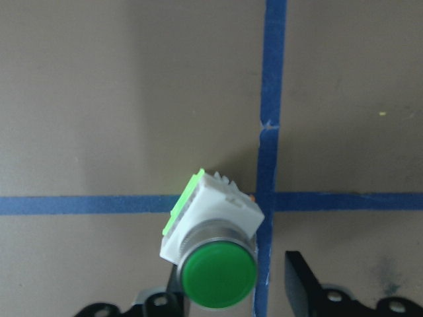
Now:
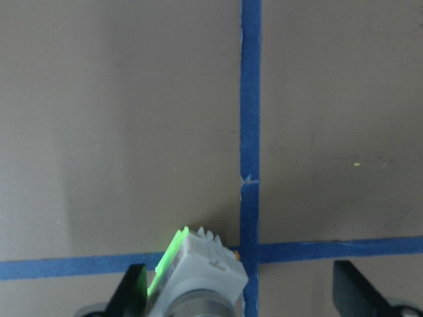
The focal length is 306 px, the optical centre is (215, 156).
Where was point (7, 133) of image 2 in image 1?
[25, 66]
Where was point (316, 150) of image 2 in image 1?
[340, 96]
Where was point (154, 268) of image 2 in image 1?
[170, 211]
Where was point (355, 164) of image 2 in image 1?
[380, 113]
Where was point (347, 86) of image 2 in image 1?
[380, 27]
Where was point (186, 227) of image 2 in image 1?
[202, 169]
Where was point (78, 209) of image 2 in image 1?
[96, 148]
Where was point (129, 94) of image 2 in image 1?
[148, 28]
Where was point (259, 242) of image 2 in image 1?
[275, 189]
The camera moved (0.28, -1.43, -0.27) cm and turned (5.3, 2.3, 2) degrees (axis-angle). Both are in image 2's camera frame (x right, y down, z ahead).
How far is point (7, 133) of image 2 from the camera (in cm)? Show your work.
Match in image 1: (25, 66)
Lens distortion: small
Corrected for the turn = (25, 66) rotated by (-5.3, -2.3, -2) degrees = (9, 101)
Parallax in y = 101 − 133 = -32 px
Pixels from centre = 101 − 156 = -55 px
Depth = (focal length × move down − pixels from centre × move ahead) ÷ parallax = (306 × (-1.43) − (-55) × (-0.27)) ÷ (-32) = (-437.58 − 14.85) ÷ (-32) = -452.43 ÷ (-32) = 14.1 cm
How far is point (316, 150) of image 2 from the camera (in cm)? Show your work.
Match in image 1: (340, 96)
Lens distortion: small
Corrected for the turn = (340, 96) rotated by (-5.3, -2.3, -2) degrees = (323, 122)
Parallax in y = 122 − 150 = -28 px
Pixels from centre = 122 − 156 = -34 px
Depth = (focal length × move down − pixels from centre × move ahead) ÷ parallax = (306 × (-1.43) − (-34) × (-0.27)) ÷ (-28) = (-437.58 − 9.18) ÷ (-28) = -446.76 ÷ (-28) = 16.0 cm
